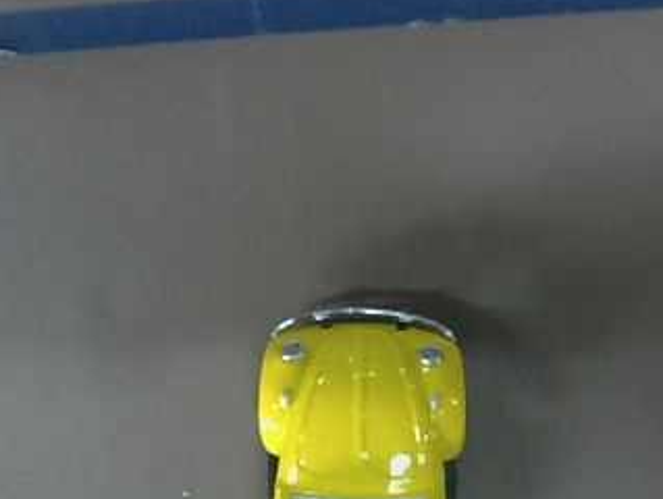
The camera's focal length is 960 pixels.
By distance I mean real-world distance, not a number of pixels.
est. distance the point at (460,84) to the point at (289,152): 4 cm.
the point at (179,416) depth estimate: 24 cm.
estimated depth of the point at (221,175): 23 cm.
the point at (460,84) observed depth: 22 cm.
the point at (179,416) / the point at (221,175) distance: 6 cm.
measured distance the point at (129,373) to the point at (221,458): 3 cm.
